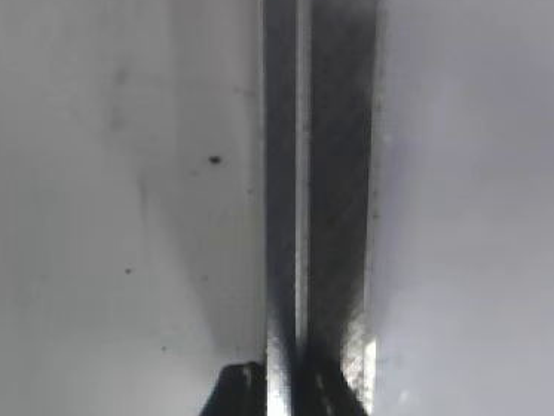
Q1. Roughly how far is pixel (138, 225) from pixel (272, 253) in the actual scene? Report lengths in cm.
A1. About 2.1 centimetres

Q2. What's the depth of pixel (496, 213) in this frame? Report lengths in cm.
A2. About 11.1 centimetres

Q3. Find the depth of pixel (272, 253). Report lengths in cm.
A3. About 11.3 centimetres

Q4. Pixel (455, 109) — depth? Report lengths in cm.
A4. About 10.5 centimetres

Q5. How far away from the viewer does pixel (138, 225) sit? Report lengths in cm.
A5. About 11.2 centimetres

